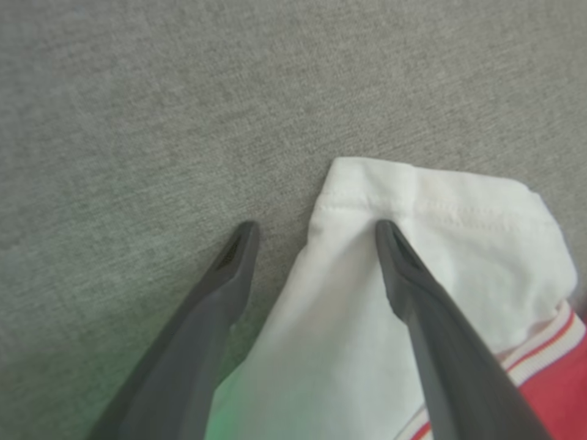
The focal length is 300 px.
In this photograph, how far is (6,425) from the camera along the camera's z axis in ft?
0.245

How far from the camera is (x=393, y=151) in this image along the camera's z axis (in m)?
0.092

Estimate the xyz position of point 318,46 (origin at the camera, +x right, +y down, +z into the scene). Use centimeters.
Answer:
(0.7, -5.2, 8.6)

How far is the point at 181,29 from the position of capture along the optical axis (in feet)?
0.257

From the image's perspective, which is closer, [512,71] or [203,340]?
[203,340]

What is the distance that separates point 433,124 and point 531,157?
0.145 feet

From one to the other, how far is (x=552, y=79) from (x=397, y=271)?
102mm

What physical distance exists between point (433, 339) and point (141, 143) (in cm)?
8.5

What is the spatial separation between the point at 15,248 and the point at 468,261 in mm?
136

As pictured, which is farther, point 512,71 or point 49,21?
point 512,71

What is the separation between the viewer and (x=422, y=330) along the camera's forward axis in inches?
2.73

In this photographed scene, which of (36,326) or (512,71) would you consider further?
(512,71)

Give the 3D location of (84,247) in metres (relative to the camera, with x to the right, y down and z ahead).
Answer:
(-0.053, 0.007, 0.076)

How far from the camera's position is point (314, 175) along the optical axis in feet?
0.287

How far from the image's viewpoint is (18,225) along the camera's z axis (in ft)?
0.238

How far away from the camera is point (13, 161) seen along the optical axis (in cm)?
7.2

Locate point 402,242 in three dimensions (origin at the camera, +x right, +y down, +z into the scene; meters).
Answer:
(0.033, 0.007, 0.090)

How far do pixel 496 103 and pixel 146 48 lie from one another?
11.3cm

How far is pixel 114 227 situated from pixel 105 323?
0.025 meters

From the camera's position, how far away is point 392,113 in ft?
0.301

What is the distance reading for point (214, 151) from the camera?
81 millimetres
